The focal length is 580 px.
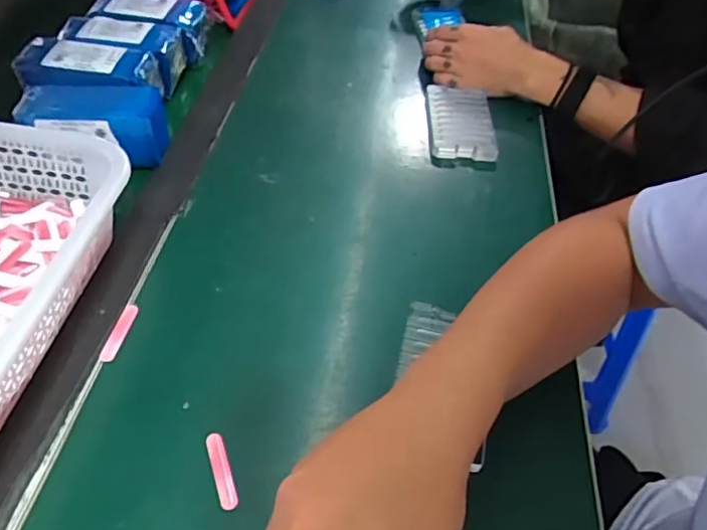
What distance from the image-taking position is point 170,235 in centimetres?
50.9

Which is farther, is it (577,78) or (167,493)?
(577,78)

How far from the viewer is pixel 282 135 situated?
61.8cm

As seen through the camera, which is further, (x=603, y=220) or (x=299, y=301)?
(x=299, y=301)

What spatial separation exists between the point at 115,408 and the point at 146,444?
0.035m

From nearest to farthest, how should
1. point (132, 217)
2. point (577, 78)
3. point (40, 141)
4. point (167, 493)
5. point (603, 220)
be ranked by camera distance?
point (167, 493) < point (603, 220) < point (40, 141) < point (132, 217) < point (577, 78)

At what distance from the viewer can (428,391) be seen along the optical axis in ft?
0.970

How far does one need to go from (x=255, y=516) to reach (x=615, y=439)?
1072 mm

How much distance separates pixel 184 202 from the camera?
538 mm

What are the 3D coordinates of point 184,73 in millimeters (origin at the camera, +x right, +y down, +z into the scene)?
(-203, -230, 699)

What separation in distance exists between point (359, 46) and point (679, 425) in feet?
3.304

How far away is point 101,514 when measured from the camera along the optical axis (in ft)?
1.150

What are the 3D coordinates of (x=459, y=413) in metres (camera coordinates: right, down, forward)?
(0.052, 0.073, 0.285)

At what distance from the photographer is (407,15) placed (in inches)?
33.30

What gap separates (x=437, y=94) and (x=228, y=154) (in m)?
0.262

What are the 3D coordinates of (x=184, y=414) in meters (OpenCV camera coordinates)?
(-0.115, 0.102, 0.397)

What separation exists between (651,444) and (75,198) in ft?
3.896

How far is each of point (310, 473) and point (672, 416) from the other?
1.170 meters

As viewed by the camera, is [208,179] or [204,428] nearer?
[204,428]

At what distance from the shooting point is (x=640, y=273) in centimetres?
39.2

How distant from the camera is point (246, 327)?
454 mm

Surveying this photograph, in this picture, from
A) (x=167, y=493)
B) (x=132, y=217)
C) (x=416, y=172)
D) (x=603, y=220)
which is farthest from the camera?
(x=416, y=172)

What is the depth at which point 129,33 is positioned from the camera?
0.640 m
